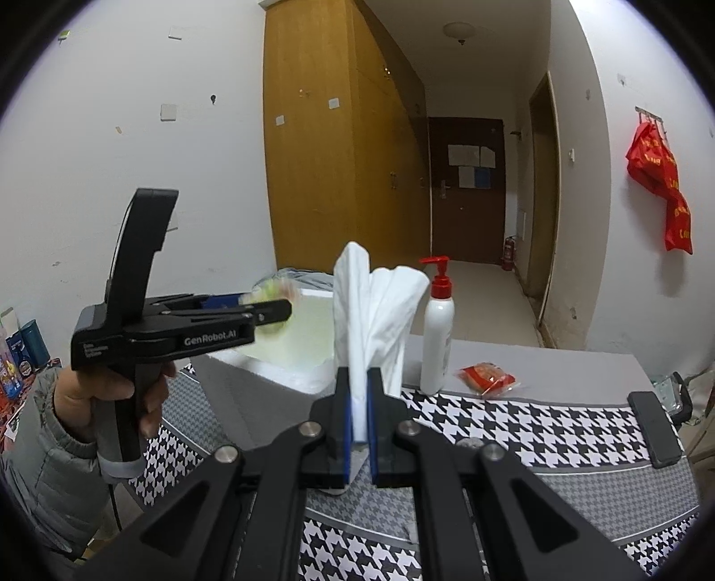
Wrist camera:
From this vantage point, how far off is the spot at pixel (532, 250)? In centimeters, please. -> Roughly 230.0 centimeters.
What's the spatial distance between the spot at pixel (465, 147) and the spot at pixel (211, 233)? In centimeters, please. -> Roughly 333.7 centimeters.
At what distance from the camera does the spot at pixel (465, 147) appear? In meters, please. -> Roughly 3.037 meters.
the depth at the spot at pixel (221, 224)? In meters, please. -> Roughly 1.262 meters.
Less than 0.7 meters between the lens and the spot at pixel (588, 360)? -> Yes.
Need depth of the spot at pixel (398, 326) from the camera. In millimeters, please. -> Roughly 149 millimeters.
